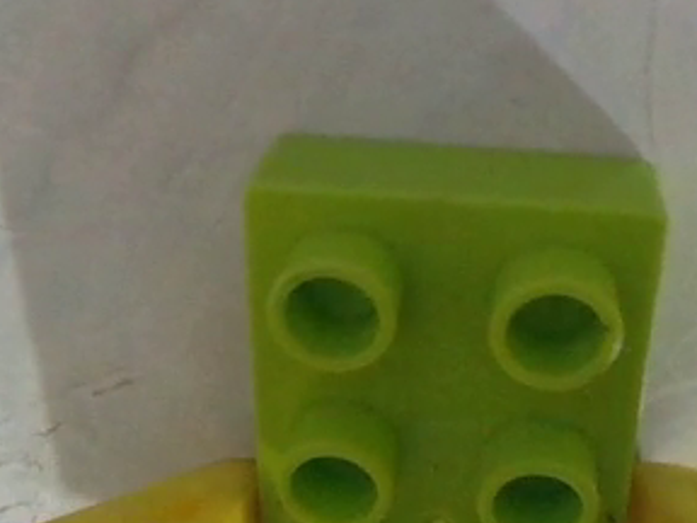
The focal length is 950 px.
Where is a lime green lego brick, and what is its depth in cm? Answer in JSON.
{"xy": [453, 299], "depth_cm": 7.2}
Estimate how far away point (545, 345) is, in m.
0.072
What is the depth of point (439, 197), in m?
0.069
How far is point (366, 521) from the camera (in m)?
0.076
